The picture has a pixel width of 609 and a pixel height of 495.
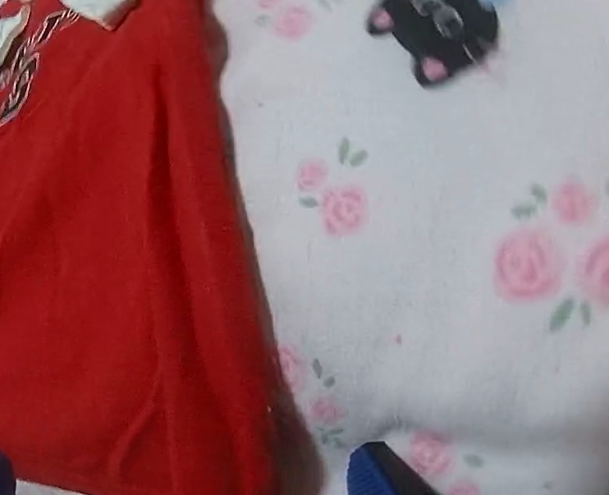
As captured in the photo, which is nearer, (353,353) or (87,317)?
(353,353)

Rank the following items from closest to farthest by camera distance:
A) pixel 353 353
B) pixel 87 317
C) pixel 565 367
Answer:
pixel 565 367, pixel 353 353, pixel 87 317

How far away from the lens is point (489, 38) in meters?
0.10

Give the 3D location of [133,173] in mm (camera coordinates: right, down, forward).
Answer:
(-55, -25, 159)

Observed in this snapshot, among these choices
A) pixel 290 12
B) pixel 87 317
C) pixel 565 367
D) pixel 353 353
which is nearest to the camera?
pixel 565 367

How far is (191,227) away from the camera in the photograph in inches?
5.27

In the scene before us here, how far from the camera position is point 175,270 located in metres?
0.13

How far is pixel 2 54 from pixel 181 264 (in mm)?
314

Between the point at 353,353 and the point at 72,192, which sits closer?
the point at 353,353

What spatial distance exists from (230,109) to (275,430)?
0.09 m

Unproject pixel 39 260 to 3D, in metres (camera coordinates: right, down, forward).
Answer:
(-0.110, 0.004, 0.191)

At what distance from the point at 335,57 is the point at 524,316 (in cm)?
7.9

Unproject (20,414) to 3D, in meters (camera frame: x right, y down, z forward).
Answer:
(-0.122, 0.072, 0.186)

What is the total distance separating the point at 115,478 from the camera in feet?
0.49

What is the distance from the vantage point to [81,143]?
0.613ft

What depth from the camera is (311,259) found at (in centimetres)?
11.8

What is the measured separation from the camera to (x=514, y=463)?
8.6 cm

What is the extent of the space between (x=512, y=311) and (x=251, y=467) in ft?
0.23

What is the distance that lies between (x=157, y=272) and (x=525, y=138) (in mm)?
98

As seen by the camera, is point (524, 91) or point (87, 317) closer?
point (524, 91)

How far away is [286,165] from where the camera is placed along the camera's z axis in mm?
129

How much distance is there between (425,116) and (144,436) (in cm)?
12.0

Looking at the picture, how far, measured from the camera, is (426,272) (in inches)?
3.99
